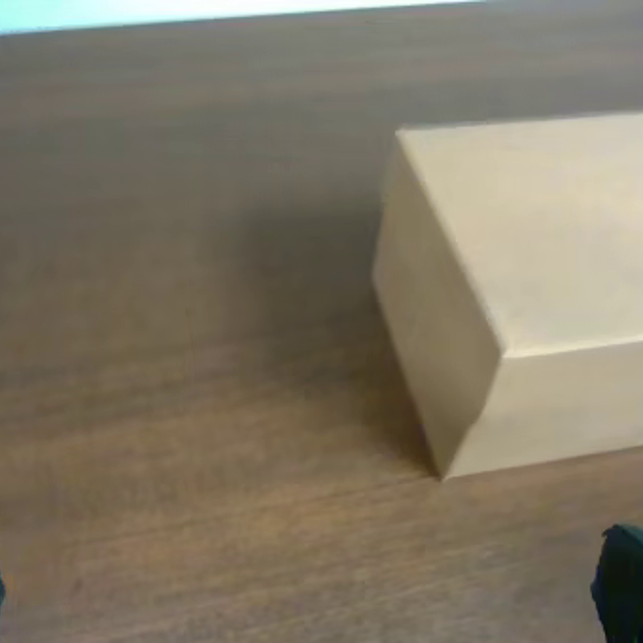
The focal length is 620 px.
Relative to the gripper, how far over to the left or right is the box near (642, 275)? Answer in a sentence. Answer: The left/right gap between the gripper fingers and the box measures 127 mm to the right.
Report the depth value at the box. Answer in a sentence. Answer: The box sits 230 mm from the camera.
